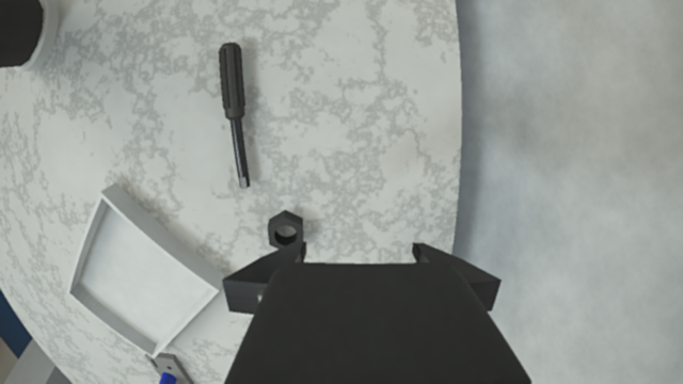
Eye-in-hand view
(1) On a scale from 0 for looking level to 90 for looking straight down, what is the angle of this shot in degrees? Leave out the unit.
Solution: 68
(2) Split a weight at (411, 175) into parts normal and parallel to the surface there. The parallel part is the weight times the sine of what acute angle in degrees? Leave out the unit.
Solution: 0
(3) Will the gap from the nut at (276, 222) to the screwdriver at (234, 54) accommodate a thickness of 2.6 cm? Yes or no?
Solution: yes
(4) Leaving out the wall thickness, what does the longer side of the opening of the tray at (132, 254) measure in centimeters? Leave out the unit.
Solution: 18.8
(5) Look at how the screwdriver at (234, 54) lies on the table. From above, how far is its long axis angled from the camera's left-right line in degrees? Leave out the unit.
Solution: 87
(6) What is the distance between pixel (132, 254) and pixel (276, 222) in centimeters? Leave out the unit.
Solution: 18.0
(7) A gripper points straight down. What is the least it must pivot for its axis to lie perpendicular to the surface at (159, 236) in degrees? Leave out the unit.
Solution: 90
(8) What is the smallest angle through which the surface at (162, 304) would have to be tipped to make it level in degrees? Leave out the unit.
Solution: 0
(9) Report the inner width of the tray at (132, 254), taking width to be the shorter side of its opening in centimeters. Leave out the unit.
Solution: 14.5
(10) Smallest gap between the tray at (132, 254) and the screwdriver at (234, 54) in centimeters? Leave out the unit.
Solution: 9.5
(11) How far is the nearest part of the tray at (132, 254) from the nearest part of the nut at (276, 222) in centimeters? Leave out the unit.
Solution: 7.3
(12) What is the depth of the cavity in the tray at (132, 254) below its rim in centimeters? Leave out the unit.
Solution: 2.3
